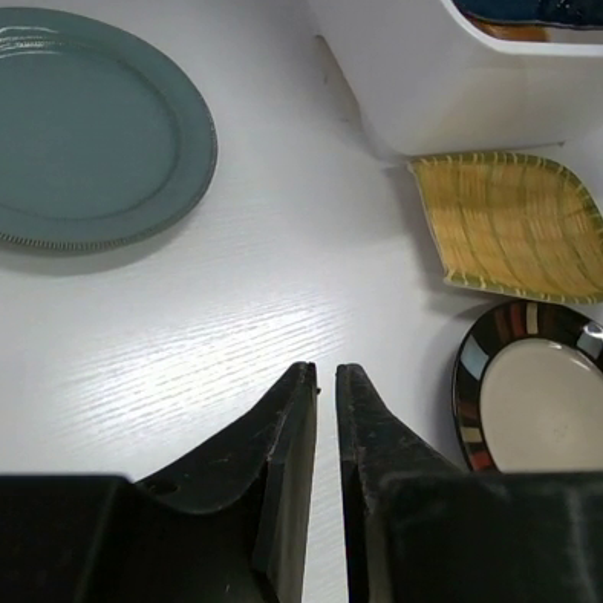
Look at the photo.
Tool tip moves 300 millimeters along its heading. Still short of the black-rimmed plate at pixel <551, 395> afterwards?
(A) No (B) Yes
A
Tool tip moves 430 millimeters along its heading. Still short of the teal plate at pixel <42, 124> afterwards?
(A) No (B) Yes
A
By how much, and which way, is the teal plate at pixel <42, 124> off to the side of the gripper?
(A) 211 millimeters to the left (B) 211 millimeters to the right
A
need to line the fingers up with the black-rimmed plate at pixel <551, 395>, which way, left or right?
(A) left (B) right
B
